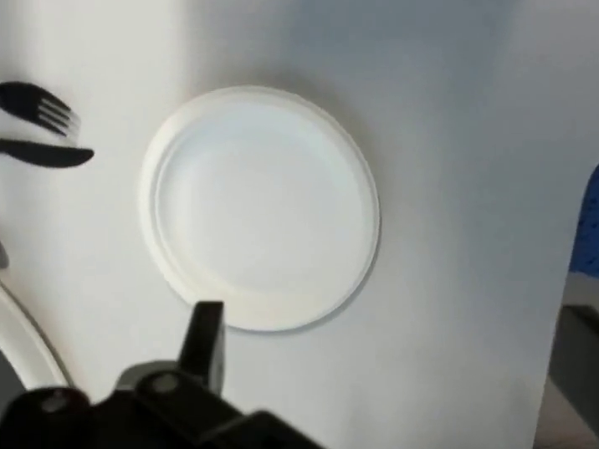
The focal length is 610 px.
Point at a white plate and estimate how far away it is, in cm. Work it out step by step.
Location: (258, 205)
Endpoints: (242, 87), (275, 330)
Apparent size = √((275 − 242)² + (330 − 87)²) = 245 px
True size ≈ 15.2 cm
Depth = focal length × true size ÷ apparent size = 610 × 15.2 ÷ 245 = 37.8 cm
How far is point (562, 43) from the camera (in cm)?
31.2
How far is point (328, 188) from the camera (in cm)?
36.3
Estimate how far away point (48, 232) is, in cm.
42.8
